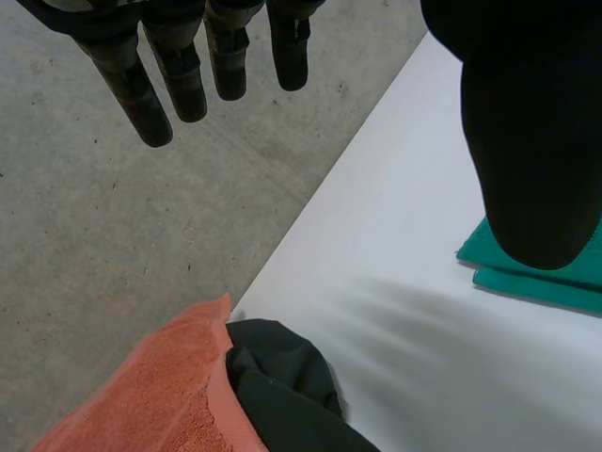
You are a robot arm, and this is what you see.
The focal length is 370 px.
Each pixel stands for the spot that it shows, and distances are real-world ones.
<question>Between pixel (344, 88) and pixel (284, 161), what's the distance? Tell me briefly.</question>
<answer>Pixel (344, 88) and pixel (284, 161) are 18.5 centimetres apart.</answer>
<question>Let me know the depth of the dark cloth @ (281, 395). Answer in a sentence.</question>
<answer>The dark cloth @ (281, 395) has a depth from the camera of 22.1 centimetres.</answer>
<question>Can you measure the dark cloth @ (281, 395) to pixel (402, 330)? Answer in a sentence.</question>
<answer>Between the dark cloth @ (281, 395) and pixel (402, 330), the distance is 10.9 centimetres.</answer>
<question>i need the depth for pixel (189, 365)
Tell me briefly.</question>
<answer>The image puts pixel (189, 365) at a depth of 32.0 centimetres.</answer>
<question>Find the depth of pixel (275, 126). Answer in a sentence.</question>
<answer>The estimated depth of pixel (275, 126) from the camera is 63.4 centimetres.</answer>
